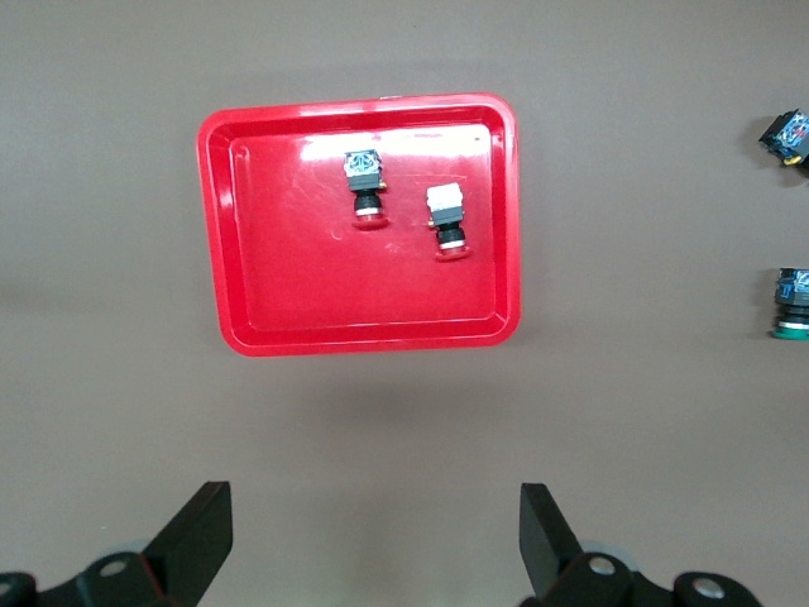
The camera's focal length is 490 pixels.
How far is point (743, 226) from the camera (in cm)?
53.5
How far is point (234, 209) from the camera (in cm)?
54.3
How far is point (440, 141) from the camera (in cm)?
52.6
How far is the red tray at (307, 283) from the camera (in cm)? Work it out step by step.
Actual size: about 32.8 cm
Opposite edges: (209, 234), (517, 217)
Apparent size = sqrt((517 - 209)^2 + (234 - 217)^2) = 308 px
Depth = focal length * actual size / apparent size = 490 * 32.8 / 308 = 52.2 cm
